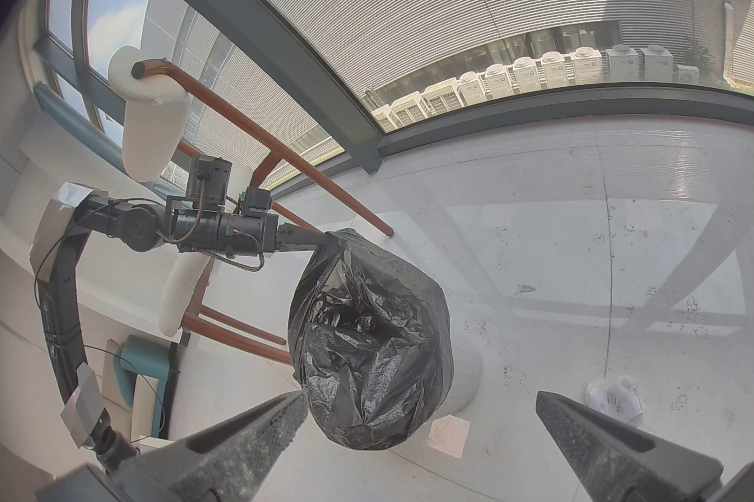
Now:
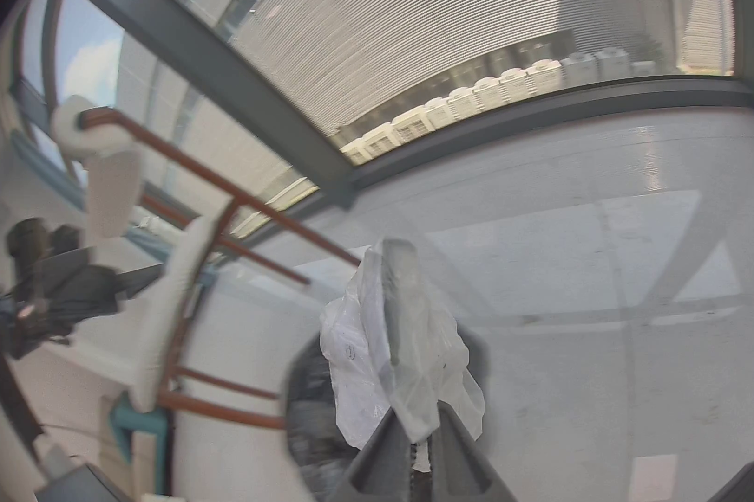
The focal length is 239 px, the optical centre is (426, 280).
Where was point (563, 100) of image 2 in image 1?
[600, 93]
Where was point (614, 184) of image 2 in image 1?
[634, 184]
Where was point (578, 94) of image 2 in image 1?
[616, 90]
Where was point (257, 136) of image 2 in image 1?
[289, 94]
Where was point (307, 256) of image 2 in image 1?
[329, 215]
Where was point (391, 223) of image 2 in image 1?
[412, 192]
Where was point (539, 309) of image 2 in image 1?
[539, 293]
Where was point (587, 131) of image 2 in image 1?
[617, 127]
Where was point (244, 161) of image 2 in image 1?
[274, 117]
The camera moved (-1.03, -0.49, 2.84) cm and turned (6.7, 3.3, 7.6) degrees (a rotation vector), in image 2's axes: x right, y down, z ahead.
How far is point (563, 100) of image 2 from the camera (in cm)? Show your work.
Match in image 1: (600, 93)
Lens distortion: too large to triangulate
Depth: about 50.1 cm
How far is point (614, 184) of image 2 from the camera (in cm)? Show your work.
Match in image 1: (634, 184)
Lens distortion: too large to triangulate
Depth: about 40.7 cm
